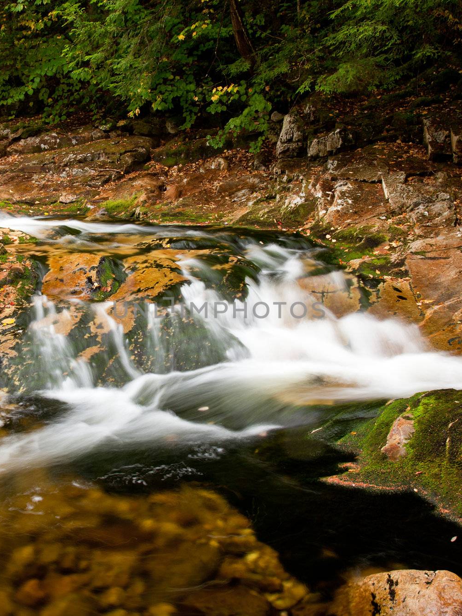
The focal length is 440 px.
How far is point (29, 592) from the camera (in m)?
2.414
